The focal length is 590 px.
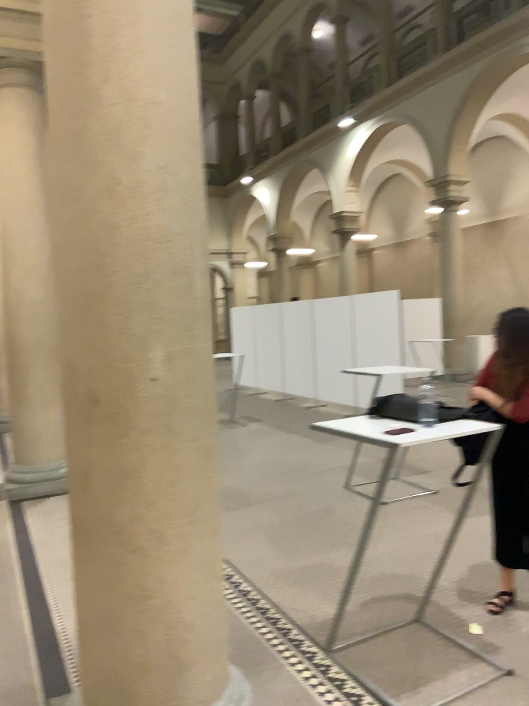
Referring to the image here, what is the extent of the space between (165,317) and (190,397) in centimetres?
27

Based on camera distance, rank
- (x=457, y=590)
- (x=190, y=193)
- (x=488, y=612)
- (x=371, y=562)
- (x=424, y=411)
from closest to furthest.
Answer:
(x=190, y=193), (x=424, y=411), (x=488, y=612), (x=457, y=590), (x=371, y=562)

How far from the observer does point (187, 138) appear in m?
1.85

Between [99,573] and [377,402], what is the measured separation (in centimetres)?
156

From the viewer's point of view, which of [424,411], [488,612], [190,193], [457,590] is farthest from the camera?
[457,590]

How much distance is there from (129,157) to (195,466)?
3.32 ft

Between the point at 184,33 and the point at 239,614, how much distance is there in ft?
8.81

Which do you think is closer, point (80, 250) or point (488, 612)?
point (80, 250)

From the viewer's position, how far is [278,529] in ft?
14.4

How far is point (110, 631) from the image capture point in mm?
1916

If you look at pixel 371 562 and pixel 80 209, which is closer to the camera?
pixel 80 209

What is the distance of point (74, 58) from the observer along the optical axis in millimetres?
1858

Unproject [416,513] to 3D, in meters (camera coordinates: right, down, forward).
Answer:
(1.20, 1.32, 4.62)

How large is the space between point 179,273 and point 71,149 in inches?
20.4

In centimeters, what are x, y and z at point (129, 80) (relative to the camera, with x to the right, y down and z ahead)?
(-42, -83, 184)

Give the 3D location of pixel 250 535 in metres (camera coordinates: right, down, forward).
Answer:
(-0.09, 1.39, 4.31)

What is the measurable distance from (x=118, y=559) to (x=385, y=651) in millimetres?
1517

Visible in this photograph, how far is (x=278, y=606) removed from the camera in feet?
10.5

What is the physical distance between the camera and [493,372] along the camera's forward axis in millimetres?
3021

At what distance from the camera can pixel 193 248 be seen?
185cm

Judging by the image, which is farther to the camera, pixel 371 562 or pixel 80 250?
pixel 371 562

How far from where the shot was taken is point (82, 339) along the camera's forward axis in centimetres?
188

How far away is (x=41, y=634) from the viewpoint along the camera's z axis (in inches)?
119
